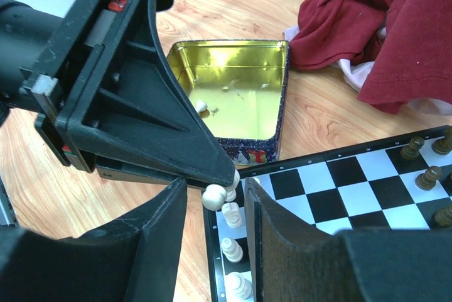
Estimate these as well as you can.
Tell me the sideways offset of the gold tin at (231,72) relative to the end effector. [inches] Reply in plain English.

The sideways correction needed to align the end effector with the gold tin at (231,72) is 0.5 in right.

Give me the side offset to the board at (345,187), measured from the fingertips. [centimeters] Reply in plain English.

With respect to the gripper tips, the lateral displacement of the board at (345,187) is 12.8 cm right.

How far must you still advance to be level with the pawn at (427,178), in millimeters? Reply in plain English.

Along the gripper's pointing direction, the pawn at (427,178) lies ahead of the fingertips by 62 mm.

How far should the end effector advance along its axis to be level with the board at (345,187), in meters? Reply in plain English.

In the gripper's forward direction, the gap from the tips to the board at (345,187) measures 0.068 m.

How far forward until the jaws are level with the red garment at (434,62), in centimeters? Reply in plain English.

Looking down the gripper's axis, the fingertips are behind the red garment at (434,62) by 8.6 cm.

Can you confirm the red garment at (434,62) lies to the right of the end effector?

Yes

